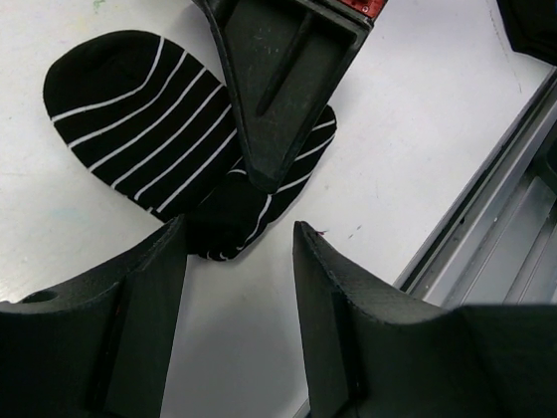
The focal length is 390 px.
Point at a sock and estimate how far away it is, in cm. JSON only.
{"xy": [144, 116], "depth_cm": 18.7}
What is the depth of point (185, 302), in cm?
16.5
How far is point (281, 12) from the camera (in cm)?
16.4
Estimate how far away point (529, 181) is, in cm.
27.0
